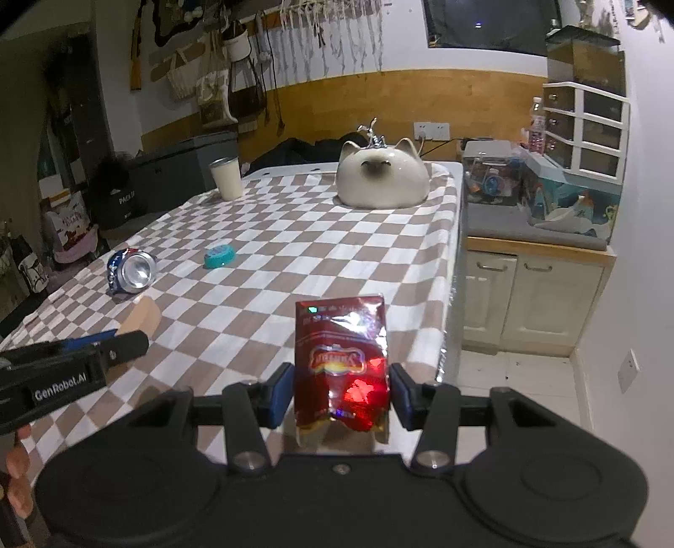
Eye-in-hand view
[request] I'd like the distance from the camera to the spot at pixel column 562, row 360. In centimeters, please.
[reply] around 106.7 centimeters
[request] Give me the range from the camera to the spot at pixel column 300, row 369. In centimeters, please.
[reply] around 13.9 centimeters
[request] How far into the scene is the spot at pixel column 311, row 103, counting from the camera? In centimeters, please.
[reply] around 141.1 centimeters
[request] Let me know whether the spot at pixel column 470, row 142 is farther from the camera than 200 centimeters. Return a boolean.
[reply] false
